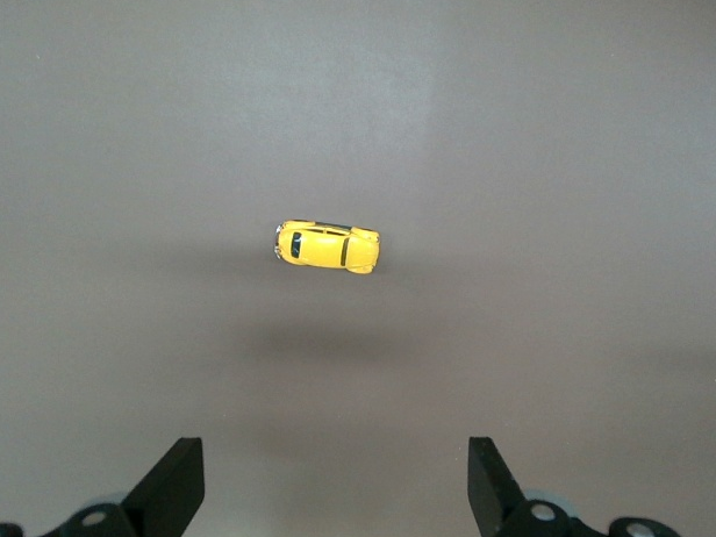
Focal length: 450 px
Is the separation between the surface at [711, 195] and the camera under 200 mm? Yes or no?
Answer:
no
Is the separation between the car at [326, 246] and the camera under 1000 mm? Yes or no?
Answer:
yes
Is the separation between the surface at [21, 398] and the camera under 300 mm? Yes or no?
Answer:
no
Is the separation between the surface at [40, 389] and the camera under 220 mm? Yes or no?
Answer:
no
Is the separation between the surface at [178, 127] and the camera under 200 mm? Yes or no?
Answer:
no
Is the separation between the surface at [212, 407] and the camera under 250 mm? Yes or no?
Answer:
no
